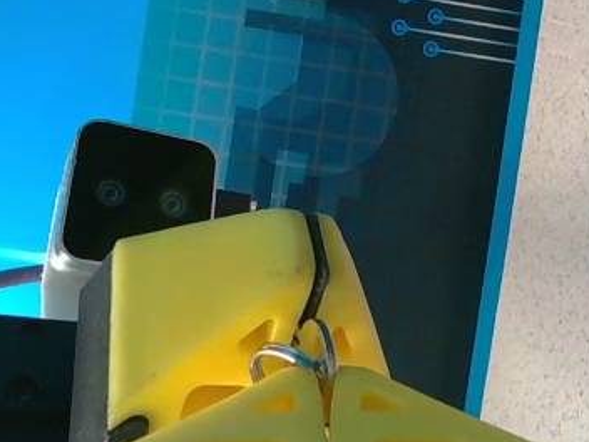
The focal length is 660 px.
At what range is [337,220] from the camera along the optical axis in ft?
2.408

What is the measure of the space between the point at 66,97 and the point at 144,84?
8.5 cm

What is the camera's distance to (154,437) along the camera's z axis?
0.074 meters

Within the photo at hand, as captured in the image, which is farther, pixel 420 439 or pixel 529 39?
pixel 529 39

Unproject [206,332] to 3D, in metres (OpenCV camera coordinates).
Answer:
(-0.013, 0.016, 0.098)

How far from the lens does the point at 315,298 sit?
0.100 m

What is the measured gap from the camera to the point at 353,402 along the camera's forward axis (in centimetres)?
8.2

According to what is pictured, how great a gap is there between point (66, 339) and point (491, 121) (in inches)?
25.48

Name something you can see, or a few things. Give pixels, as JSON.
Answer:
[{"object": "small ring", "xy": [293, 359]}]

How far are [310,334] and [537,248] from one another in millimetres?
526

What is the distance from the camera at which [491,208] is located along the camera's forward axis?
739 mm

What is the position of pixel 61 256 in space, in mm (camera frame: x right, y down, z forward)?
(-62, 9, 177)

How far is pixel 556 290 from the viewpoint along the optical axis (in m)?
0.539

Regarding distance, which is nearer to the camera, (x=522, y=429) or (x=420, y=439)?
(x=420, y=439)

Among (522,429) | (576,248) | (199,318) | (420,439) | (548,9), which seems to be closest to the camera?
(420,439)

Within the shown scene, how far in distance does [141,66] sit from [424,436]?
686 millimetres

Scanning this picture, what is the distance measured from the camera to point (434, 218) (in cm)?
73.8

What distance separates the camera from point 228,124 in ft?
2.355
